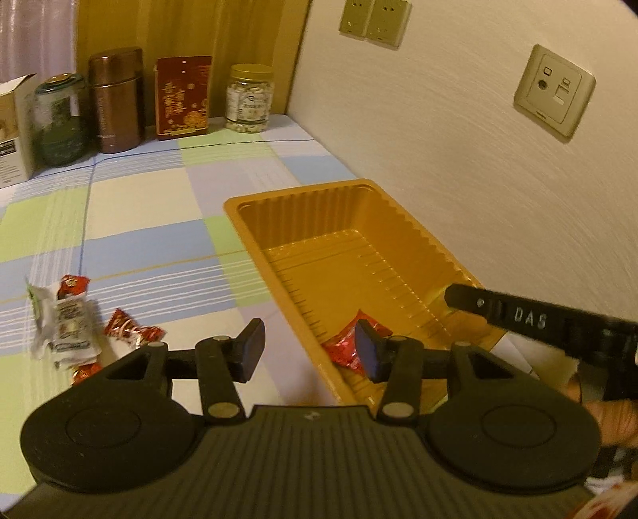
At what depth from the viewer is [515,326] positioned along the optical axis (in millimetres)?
128

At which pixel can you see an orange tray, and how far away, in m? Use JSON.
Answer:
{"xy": [302, 199], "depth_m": 0.349}

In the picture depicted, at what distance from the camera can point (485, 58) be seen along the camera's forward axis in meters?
0.265

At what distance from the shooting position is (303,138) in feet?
2.014

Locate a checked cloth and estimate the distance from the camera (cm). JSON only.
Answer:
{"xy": [132, 207], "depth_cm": 36.5}

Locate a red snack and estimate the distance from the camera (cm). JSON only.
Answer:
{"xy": [345, 347], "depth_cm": 26.1}

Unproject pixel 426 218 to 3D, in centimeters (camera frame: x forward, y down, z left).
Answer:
(42.6, -5.2, -17.6)

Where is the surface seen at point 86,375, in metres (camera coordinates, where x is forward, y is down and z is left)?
(0.189, 0.106, 0.195)

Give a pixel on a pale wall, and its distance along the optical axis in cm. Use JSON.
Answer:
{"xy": [458, 168], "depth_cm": 35.7}

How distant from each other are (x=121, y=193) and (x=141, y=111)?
0.199m

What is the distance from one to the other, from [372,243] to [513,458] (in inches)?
14.51

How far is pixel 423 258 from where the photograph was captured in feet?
1.116

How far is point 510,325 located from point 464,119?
0.998 feet

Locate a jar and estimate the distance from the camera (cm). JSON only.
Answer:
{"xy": [249, 98], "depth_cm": 53.0}

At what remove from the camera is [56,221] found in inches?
12.28

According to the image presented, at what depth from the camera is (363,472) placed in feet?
0.140

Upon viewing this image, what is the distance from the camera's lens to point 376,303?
331 millimetres

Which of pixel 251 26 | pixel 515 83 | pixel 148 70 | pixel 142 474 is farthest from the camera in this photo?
pixel 251 26

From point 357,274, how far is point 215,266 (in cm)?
16.8

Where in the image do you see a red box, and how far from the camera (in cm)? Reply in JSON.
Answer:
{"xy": [183, 98], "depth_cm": 47.0}

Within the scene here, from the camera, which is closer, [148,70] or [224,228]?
[224,228]

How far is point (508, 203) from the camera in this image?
0.996 feet

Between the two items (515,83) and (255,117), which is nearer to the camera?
(515,83)
